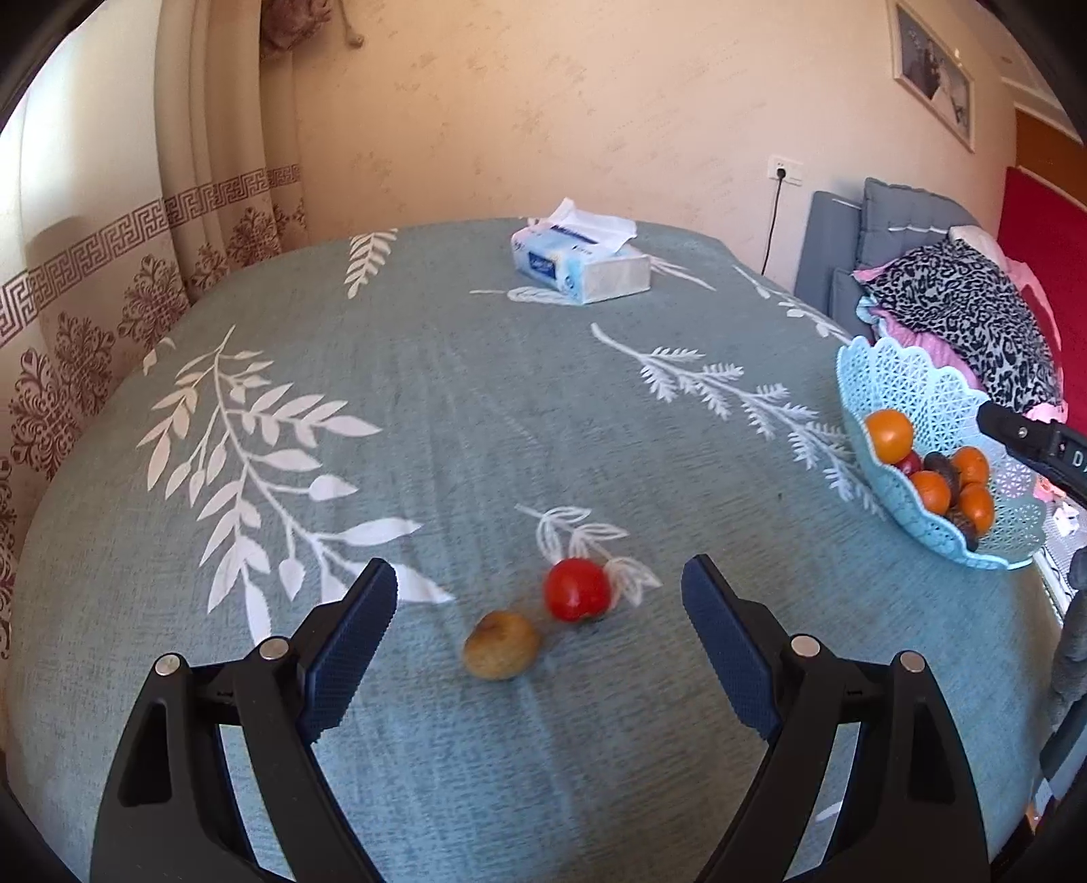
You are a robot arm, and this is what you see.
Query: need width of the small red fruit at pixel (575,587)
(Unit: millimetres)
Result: 25
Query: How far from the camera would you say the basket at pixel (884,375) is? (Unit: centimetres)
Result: 25
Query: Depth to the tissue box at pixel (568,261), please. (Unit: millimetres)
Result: 355
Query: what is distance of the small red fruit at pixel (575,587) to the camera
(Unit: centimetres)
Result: 15
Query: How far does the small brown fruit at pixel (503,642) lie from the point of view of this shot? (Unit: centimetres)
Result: 13
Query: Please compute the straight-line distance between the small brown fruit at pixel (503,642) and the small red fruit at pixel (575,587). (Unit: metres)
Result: 0.03
